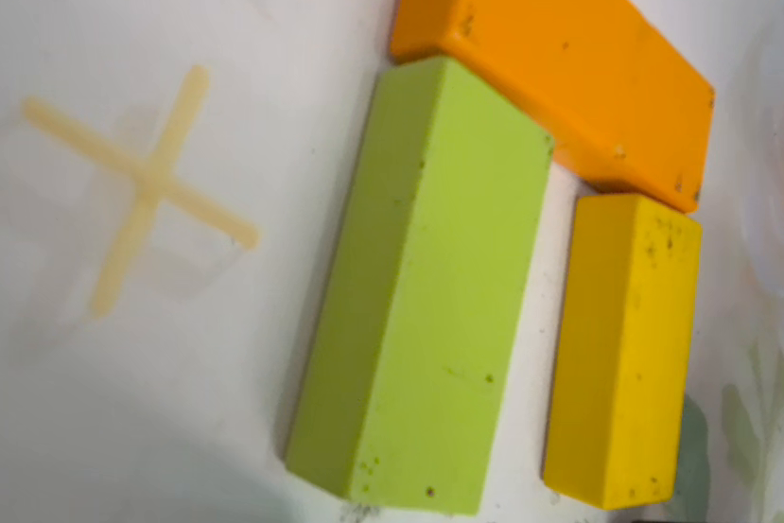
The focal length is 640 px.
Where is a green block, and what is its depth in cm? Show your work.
Position in the image: (451, 174)
Edges: (376, 504), (477, 76)
Apparent size = √((477 - 376)² + (504 - 76)²) = 440 px
Physical size ≈ 6.0 cm
Depth = focal length × physical size / apparent size = 640 × 6.0 / 440 = 8.7 cm
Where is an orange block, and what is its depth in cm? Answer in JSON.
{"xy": [508, 1], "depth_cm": 9.9}
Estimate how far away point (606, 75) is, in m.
0.117
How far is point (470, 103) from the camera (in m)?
0.095
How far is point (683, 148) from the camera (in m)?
0.136
